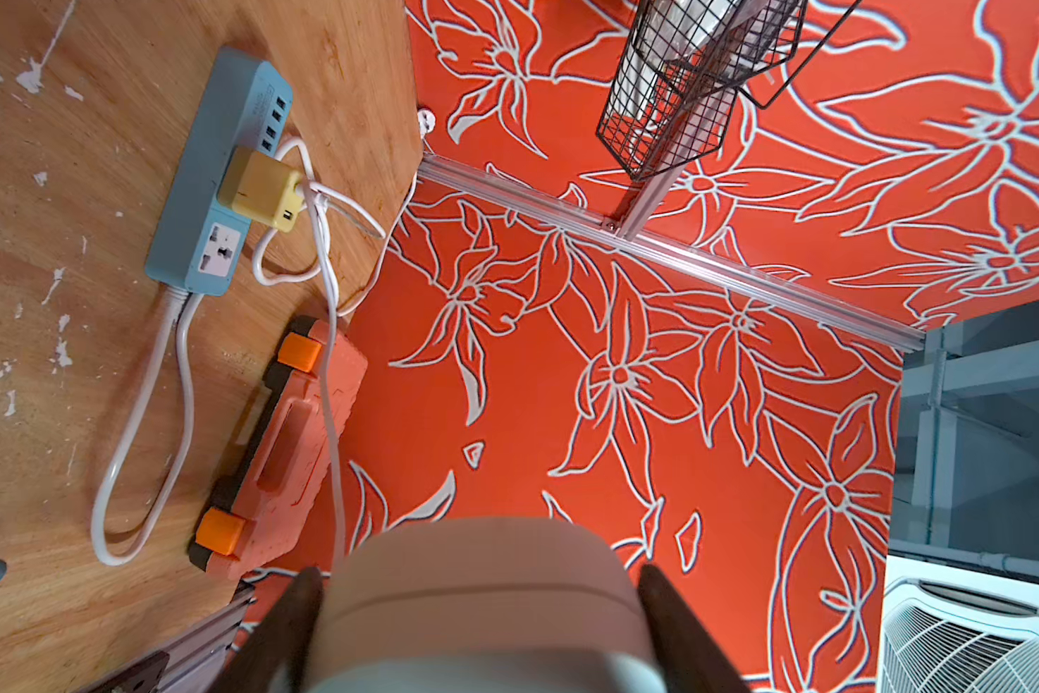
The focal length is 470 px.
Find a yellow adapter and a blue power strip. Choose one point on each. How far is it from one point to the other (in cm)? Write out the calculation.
Yellow adapter: pixel (260, 187), depth ≈ 31.8 cm
Blue power strip: pixel (246, 99), depth ≈ 32.1 cm
Difference in the image plane ≈ 5.8 cm
Depth difference = 32.1 - 31.8 = 0.3 cm
Straight-line distance = √(difference in the image plane² + depth difference²) = √(5.8² + 0.3²) = 5.8 cm
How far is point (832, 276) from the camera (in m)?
0.820
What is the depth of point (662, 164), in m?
0.538
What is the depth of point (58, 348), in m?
0.278
